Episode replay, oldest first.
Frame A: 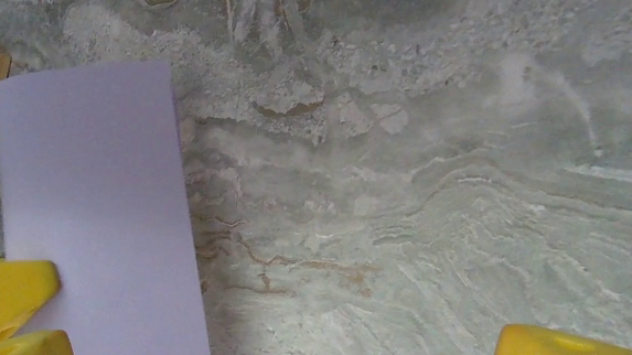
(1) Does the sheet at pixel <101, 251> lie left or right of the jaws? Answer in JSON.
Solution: {"result": "left"}
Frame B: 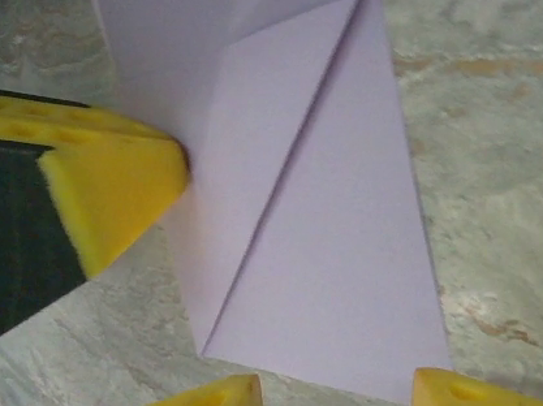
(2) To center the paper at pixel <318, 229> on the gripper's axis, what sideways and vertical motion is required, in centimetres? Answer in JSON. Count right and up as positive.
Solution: {"right_cm": -0.4, "up_cm": 1.2}
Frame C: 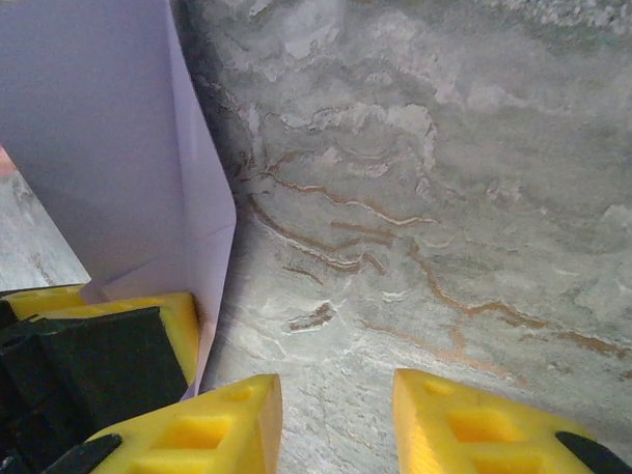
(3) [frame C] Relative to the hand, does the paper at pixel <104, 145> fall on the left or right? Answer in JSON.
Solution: {"result": "left"}
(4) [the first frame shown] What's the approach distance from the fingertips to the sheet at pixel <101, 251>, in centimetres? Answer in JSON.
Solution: {"result_cm": 8.8}
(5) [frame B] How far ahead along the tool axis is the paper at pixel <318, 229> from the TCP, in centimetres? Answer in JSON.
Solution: {"result_cm": 4.2}
